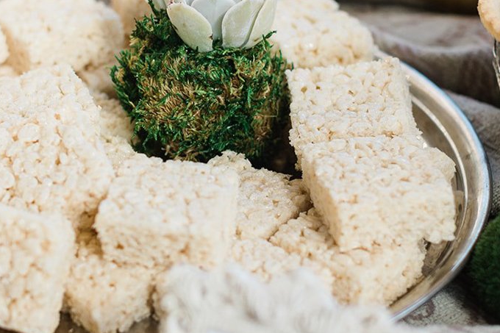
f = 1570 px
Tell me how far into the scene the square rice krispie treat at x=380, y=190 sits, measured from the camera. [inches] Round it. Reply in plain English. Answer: From where the picture was taken, the square rice krispie treat at x=380, y=190 is about 29 in away.
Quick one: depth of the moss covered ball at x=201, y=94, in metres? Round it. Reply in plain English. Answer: The distance from the camera to the moss covered ball at x=201, y=94 is 0.77 m.
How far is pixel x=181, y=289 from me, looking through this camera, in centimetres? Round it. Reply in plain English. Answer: Pixel x=181, y=289 has a depth from the camera of 65 cm.
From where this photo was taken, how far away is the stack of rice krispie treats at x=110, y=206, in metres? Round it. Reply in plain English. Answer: The camera is separated from the stack of rice krispie treats at x=110, y=206 by 0.72 m.
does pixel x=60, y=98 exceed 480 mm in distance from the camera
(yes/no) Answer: Yes.
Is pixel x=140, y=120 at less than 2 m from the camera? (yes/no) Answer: Yes.
